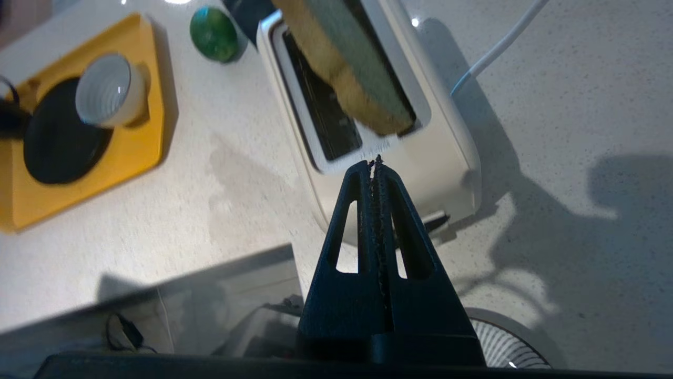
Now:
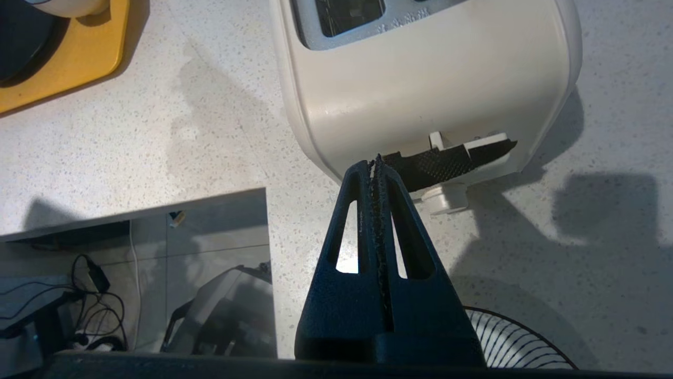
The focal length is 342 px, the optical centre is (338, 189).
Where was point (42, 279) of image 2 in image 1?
[80, 342]
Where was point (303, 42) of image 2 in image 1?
[314, 164]
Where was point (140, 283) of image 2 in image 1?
[172, 333]
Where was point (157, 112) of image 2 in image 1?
[196, 193]
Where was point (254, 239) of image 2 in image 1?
[274, 277]
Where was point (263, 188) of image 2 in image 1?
[289, 244]
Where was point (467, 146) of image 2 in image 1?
[422, 220]
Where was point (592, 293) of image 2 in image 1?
[544, 293]
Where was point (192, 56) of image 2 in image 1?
[218, 145]
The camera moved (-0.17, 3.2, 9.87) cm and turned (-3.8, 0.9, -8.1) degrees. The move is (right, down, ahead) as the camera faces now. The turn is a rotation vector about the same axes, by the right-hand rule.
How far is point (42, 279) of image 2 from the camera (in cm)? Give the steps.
In image 1: (80, 342)
Lens distortion: small
With the camera's turn undone = (80, 342) rotated by (3.8, -0.9, 8.1) degrees = (60, 280)
Parallax in x = 60 − 42 = 18 px
Pixels from centre = 60 − 338 = -278 px
Depth = (focal length × move right − pixels from centre × move ahead) / parallax = (342 × (-0.17) − (-278) × 9.87) / 18 = (-58.14 − (-2743.86)) / 18 = 2685.72 / 18 = 149.2 cm
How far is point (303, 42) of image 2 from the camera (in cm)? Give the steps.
In image 1: (314, 164)
Lens distortion: small
With the camera's turn undone = (314, 164) rotated by (3.8, -0.9, 8.1) degrees = (314, 138)
Parallax in y = 138 − 42 = 96 px
Pixels from centre = 138 − 189 = -51 px
Depth = (focal length × move down − pixels from centre × move ahead) / parallax = (342 × 3.2 − (-51) × 9.87) / 96 = (1094.4 − (-503.37)) / 96 = 1597.77 / 96 = 16.6 cm
